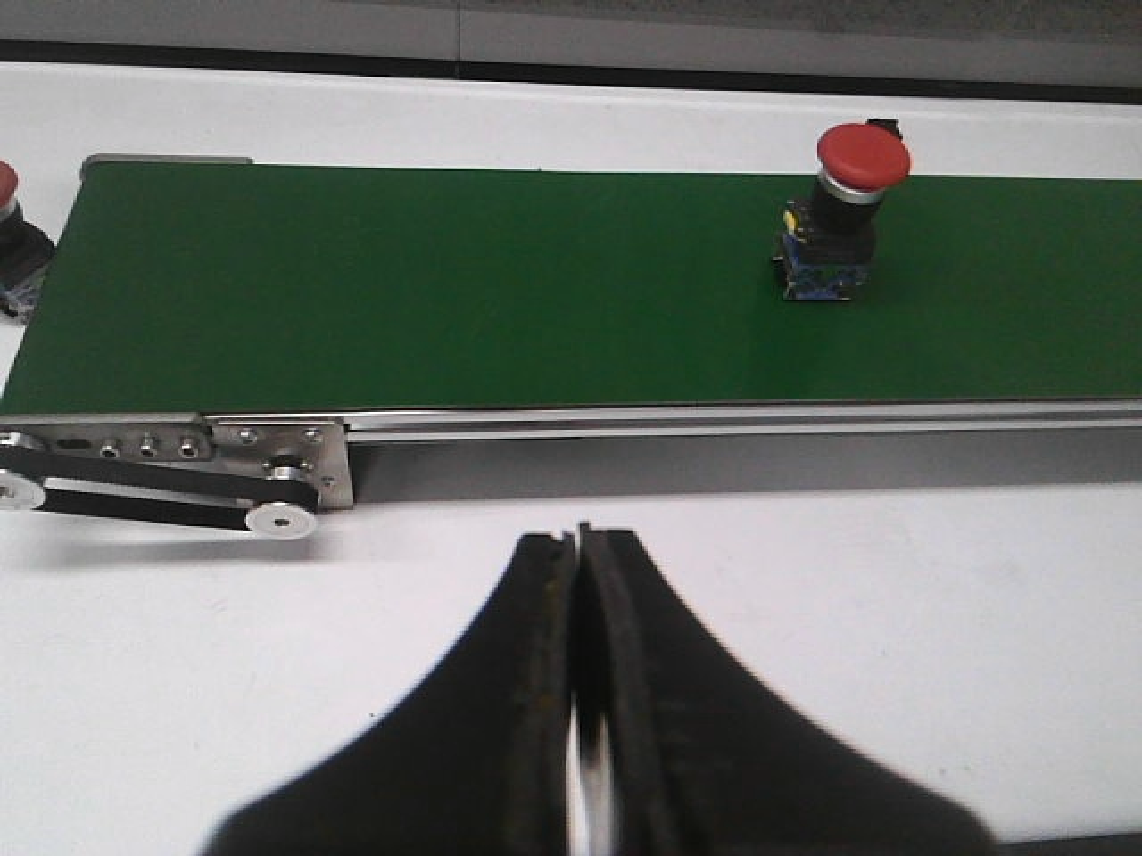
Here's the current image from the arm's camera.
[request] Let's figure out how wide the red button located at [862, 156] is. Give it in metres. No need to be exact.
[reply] Maybe 0.04 m.
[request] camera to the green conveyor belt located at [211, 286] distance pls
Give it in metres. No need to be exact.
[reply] 0.38 m, roughly.
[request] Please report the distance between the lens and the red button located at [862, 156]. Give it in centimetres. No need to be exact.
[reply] 36 cm.
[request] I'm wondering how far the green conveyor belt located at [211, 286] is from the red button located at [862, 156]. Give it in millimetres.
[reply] Straight line: 280 mm.
